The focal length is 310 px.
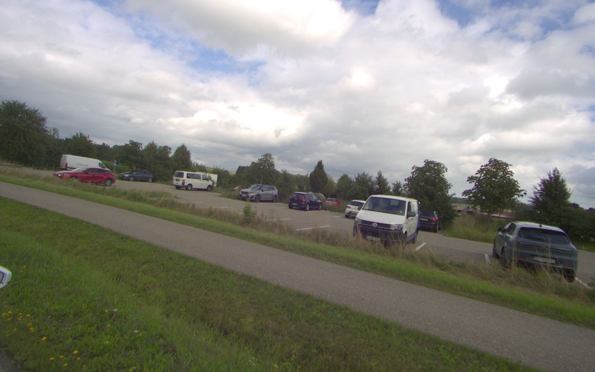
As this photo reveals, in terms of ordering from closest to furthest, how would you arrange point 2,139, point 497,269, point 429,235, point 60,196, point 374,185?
point 497,269
point 60,196
point 429,235
point 2,139
point 374,185

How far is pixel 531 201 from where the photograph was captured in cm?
2856

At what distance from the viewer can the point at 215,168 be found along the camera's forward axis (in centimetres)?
6538

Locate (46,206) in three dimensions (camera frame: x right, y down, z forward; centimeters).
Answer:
(-911, 43, 1104)

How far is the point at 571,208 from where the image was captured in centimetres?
2594

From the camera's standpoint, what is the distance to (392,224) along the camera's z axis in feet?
35.1

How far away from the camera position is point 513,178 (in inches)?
783

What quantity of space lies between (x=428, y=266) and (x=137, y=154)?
42.4 m

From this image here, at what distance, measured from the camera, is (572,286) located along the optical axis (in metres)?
8.10

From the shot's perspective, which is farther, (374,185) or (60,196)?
(374,185)

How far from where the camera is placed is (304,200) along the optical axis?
82.7ft

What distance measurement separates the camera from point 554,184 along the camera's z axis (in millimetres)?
27850

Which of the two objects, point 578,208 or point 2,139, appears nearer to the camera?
point 578,208

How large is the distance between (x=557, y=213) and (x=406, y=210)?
24.4 m

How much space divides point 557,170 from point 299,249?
99.7 ft

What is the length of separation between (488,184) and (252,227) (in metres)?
16.5

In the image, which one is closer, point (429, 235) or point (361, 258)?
point (361, 258)

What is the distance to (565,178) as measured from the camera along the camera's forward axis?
27250 mm

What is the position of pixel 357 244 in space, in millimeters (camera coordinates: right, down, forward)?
(2069, 1702, 10819)

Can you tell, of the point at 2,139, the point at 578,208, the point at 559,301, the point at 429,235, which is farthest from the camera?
the point at 2,139

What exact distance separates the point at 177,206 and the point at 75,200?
4.22m

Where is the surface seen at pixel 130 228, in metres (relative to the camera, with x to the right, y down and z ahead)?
(-5.02, 0.97, 9.08)

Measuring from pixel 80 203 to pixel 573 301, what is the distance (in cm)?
1696
